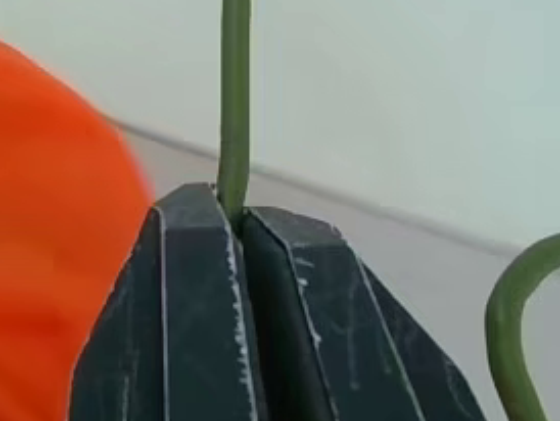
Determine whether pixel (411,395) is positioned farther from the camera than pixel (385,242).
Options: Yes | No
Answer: No
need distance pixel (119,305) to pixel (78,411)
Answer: 1.1 centimetres
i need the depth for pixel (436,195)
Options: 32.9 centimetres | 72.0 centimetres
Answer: 32.9 centimetres
